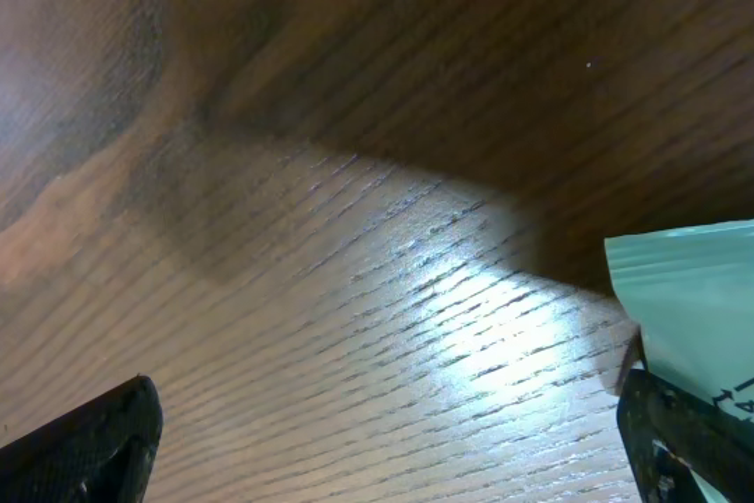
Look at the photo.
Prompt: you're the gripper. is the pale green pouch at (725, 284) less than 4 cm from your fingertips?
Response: no

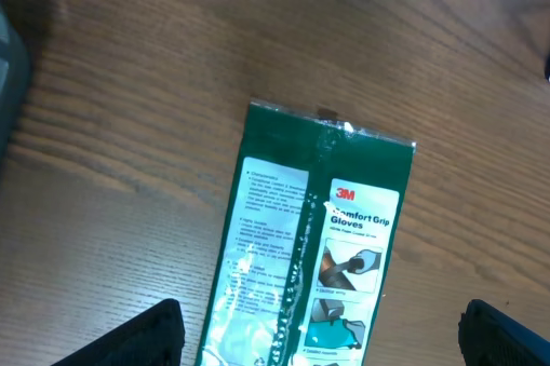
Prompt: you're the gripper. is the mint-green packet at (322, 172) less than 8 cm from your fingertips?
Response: no

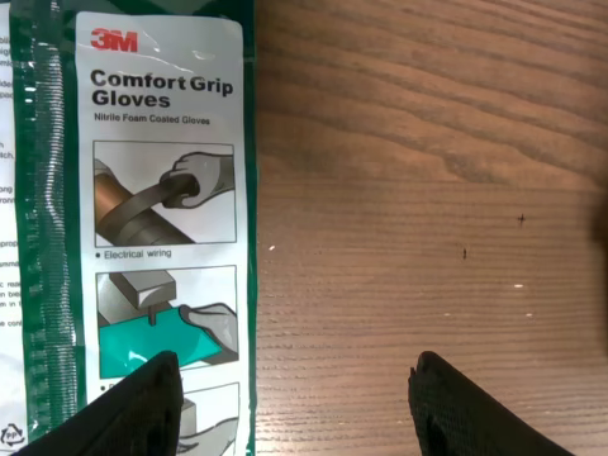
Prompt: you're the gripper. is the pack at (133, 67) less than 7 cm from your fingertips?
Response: no

